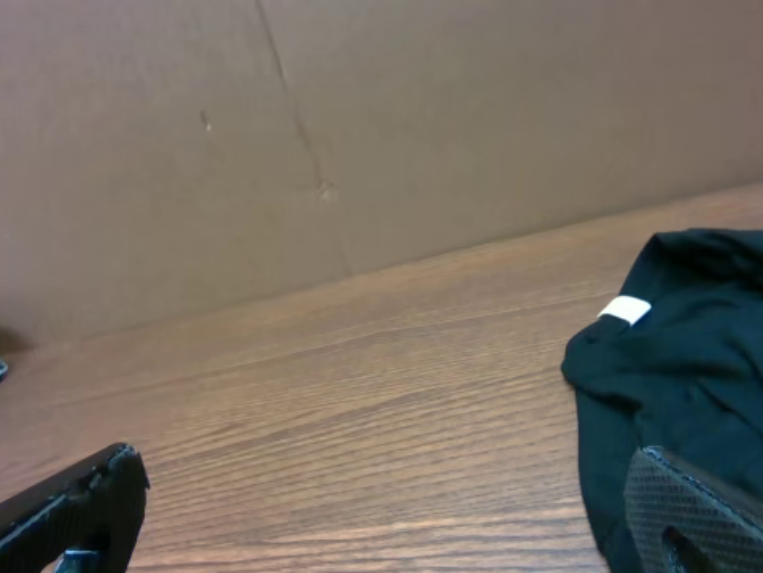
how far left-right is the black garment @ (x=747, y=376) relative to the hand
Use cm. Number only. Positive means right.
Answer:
+20.4
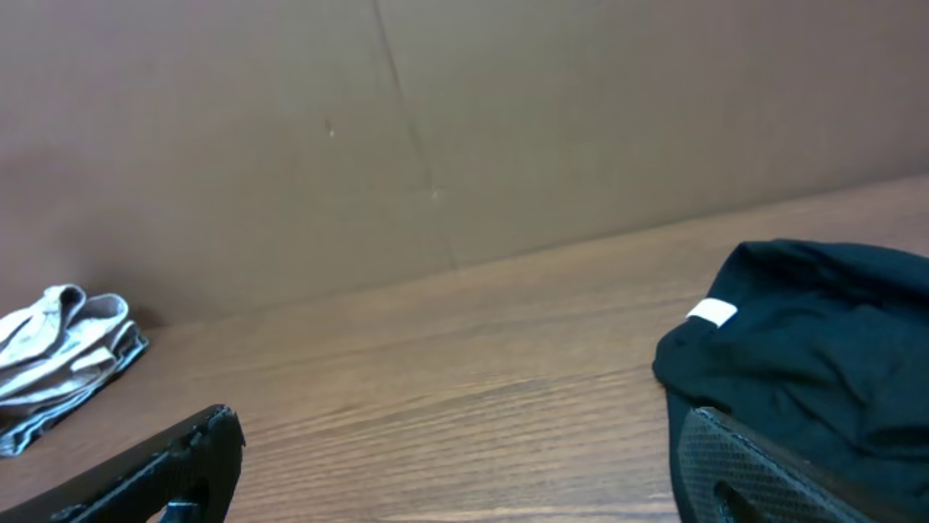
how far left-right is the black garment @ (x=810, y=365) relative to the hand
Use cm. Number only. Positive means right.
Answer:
+22.0
